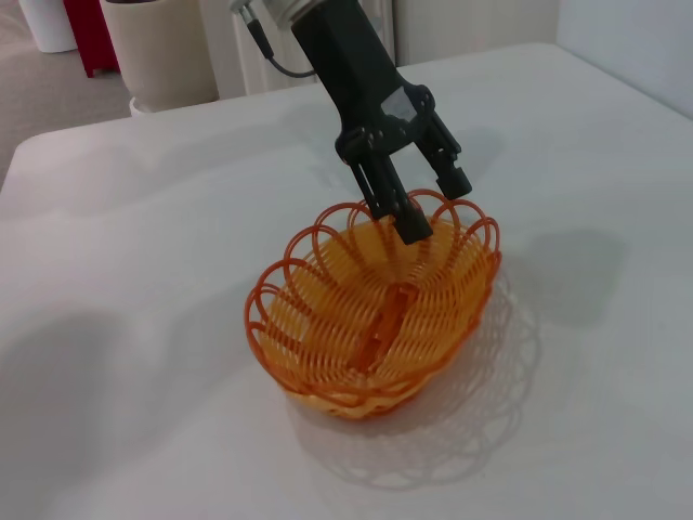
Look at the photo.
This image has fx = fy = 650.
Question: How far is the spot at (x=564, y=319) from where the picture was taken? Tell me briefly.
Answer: About 37.2 cm from the camera.

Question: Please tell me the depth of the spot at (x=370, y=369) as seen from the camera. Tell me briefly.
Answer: Estimated at 35.0 cm.

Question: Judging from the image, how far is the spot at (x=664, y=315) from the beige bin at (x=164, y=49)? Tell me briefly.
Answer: It's about 151.2 cm.

